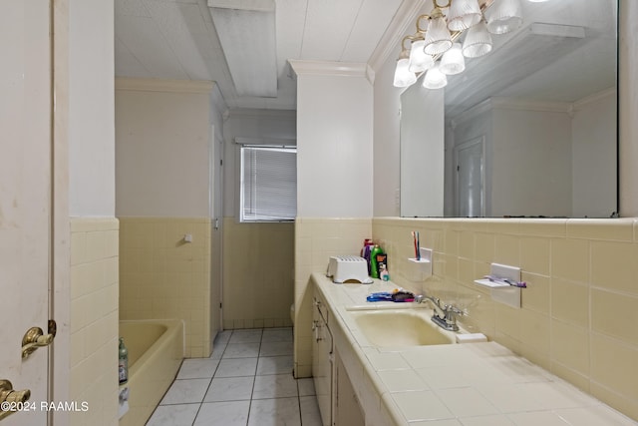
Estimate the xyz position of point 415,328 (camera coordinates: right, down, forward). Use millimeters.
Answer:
(425, 511, 1294)

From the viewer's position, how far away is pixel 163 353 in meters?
2.09

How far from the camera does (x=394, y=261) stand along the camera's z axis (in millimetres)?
1884

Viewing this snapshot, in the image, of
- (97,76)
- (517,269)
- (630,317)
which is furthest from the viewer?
(97,76)

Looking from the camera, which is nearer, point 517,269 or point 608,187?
point 608,187

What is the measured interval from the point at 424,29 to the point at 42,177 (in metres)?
1.73

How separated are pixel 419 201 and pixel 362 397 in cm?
109

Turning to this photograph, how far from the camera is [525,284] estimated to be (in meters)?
0.84

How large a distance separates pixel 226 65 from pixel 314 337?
2.21 m

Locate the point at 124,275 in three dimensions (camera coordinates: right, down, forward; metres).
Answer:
(-1.71, 0.55, 2.57)

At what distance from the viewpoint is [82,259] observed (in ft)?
3.10

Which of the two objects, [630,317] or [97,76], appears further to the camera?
[97,76]

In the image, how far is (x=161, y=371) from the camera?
6.71 ft

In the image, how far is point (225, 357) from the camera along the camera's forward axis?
8.57 feet

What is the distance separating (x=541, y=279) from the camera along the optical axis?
0.79m

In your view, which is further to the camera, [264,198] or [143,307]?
[264,198]

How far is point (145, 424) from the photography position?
69.9 inches

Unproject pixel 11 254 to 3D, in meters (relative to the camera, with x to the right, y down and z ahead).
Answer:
(-0.69, 0.09, 0.66)

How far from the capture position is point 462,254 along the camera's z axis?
1145mm

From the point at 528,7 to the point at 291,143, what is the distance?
2.68m

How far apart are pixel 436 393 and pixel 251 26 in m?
1.95

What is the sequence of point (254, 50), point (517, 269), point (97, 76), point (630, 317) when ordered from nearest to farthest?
point (630, 317), point (517, 269), point (97, 76), point (254, 50)

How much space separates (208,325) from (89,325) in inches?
69.6
